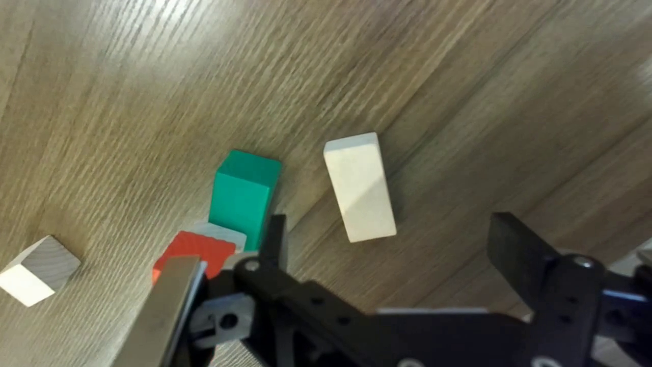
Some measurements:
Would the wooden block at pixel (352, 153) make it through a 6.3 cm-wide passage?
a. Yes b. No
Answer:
a
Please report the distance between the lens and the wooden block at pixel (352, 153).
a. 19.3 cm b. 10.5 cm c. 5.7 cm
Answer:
a
